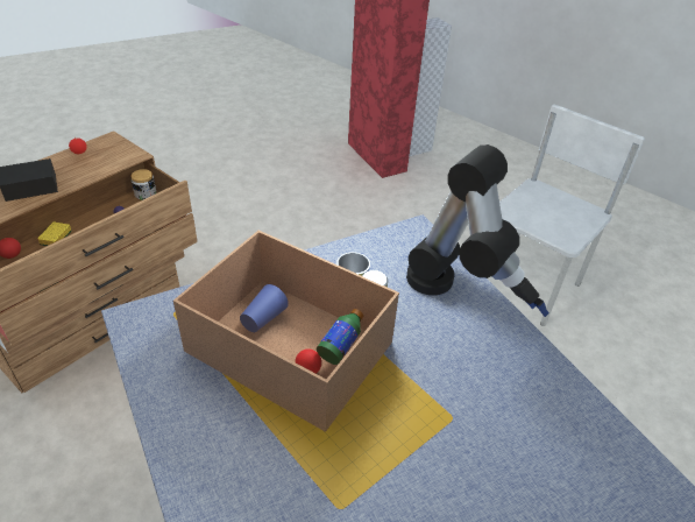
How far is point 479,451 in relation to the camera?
1.229 metres

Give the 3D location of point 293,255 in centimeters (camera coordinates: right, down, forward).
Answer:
(-13.2, -1.3, 145.1)

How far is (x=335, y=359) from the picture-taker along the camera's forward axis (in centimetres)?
130.6

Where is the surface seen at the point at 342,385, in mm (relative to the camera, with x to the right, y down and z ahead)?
(-10, 259, 1228)

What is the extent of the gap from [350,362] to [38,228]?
1511mm

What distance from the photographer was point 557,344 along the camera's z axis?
270.3 centimetres

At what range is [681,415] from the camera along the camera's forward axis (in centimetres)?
243.7

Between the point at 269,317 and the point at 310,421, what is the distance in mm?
287

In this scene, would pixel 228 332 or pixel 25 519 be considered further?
pixel 25 519

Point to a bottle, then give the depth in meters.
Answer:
(340, 337), 1.311 meters

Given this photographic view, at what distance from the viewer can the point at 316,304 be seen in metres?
1.515

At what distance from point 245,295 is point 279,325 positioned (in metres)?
0.139

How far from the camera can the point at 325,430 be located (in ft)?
4.082

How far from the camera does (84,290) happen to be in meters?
2.092

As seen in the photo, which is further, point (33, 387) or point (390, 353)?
point (33, 387)

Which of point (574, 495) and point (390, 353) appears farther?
point (390, 353)

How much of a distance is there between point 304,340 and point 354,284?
18.8 cm

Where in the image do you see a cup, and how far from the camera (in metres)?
[263, 308], 1.415 metres

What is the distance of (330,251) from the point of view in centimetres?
169.4
